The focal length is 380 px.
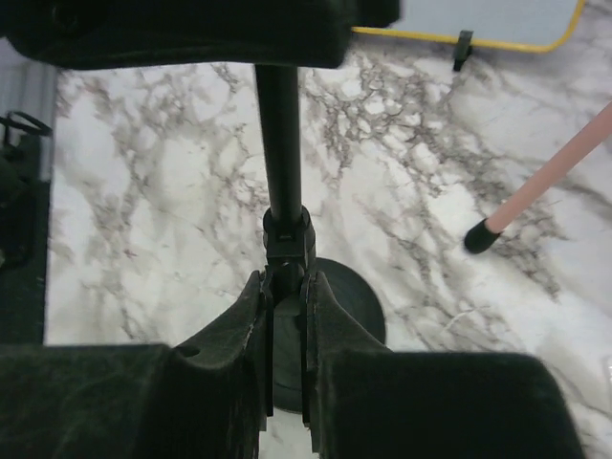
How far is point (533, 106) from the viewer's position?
38.0 cm

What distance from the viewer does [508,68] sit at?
1.372 feet

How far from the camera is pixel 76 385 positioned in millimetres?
32

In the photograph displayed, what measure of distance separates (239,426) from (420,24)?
0.47m

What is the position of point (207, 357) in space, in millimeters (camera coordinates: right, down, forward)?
(-19, 23, 70)

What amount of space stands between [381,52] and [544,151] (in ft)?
0.76

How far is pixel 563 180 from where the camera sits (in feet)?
1.07

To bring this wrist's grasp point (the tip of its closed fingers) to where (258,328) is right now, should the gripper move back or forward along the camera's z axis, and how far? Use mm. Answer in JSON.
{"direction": "back", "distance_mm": 60}

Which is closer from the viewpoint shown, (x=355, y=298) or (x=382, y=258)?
(x=355, y=298)

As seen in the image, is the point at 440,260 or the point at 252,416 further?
the point at 440,260

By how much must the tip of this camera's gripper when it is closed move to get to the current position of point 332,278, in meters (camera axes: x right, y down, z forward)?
(0.024, 0.016, 0.141)

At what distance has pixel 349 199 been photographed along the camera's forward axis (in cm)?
34.2

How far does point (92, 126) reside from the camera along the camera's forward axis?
1.491 feet

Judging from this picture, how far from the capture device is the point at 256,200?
35.5 centimetres

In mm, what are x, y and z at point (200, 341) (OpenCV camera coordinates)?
(-23, 24, 81)

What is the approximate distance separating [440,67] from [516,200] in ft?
0.80

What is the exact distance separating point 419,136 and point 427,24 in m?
0.15

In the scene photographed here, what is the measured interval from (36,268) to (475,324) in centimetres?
38.0

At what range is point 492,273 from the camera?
0.937 feet

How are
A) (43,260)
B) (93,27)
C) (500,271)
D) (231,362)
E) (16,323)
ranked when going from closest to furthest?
(231,362) → (93,27) → (500,271) → (16,323) → (43,260)

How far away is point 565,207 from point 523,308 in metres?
0.10

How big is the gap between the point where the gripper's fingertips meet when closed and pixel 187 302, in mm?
184

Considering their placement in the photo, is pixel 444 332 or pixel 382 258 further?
pixel 382 258

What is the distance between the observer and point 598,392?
0.23 meters

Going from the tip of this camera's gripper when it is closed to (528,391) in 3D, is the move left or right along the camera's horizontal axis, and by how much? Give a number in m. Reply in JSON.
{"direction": "right", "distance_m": 0.025}

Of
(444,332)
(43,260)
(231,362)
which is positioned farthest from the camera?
(43,260)

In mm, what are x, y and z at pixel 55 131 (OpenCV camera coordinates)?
(-314, -125, 459)
